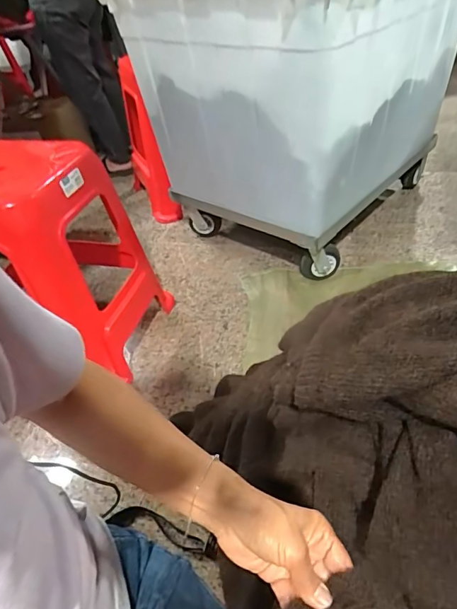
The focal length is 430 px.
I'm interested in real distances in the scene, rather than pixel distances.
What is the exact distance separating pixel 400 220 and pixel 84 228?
4.130 ft

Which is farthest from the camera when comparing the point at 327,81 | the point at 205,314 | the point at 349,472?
the point at 205,314

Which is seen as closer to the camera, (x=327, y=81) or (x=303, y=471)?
(x=303, y=471)

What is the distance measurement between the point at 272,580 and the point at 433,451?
22.0 cm

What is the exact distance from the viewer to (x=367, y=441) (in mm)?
531

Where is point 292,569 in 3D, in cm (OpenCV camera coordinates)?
(5.3, 21.7, 34.1)

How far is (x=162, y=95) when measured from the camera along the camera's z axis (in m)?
1.275

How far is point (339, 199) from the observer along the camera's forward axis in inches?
47.62

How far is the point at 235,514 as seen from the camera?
1.170 feet

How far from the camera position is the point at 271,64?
954 millimetres

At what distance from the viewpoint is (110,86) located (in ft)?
6.896

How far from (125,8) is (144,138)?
529 mm

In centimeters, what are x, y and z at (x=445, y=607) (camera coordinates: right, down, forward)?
(23.9, 33.5, 44.8)

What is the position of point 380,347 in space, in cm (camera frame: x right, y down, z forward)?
(16.9, 4.8, 46.8)

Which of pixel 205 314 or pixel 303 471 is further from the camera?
pixel 205 314

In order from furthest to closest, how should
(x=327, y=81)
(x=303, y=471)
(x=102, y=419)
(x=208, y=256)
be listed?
1. (x=208, y=256)
2. (x=327, y=81)
3. (x=303, y=471)
4. (x=102, y=419)

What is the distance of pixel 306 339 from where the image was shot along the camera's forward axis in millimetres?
631

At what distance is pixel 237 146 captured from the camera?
1.199 m

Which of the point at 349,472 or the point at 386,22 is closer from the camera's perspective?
the point at 349,472

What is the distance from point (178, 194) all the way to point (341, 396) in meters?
1.171

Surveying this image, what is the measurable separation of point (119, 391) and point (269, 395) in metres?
0.331

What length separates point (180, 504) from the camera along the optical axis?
14.83 inches

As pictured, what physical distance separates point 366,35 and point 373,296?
685mm
